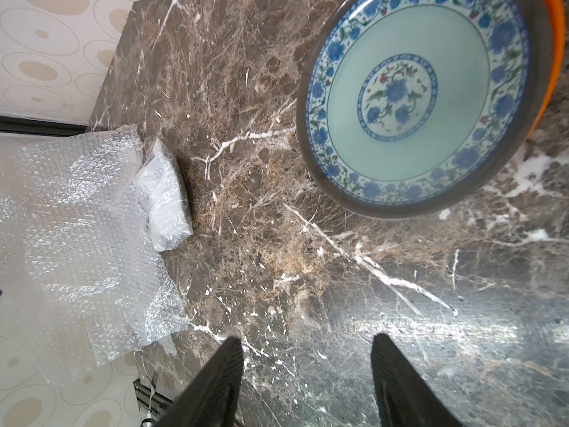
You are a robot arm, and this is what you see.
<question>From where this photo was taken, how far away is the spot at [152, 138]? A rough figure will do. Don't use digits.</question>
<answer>Eighteen inches</answer>
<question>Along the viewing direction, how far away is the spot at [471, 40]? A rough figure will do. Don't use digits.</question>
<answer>Five inches</answer>
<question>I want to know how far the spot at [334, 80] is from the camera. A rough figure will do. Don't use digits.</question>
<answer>Seven inches</answer>
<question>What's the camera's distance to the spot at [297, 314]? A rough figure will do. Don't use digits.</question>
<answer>Ten inches</answer>
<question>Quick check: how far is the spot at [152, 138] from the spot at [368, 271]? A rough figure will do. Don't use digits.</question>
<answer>Seventeen inches</answer>
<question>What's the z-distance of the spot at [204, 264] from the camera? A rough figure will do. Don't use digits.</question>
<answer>Fifteen inches</answer>
